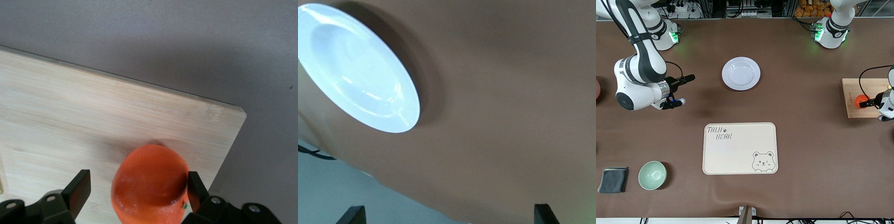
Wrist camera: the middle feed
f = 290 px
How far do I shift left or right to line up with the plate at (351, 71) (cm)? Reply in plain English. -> The sideways correction needed to align the end effector with the plate at (351, 71) is 17cm to the left.
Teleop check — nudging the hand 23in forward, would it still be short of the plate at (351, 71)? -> No
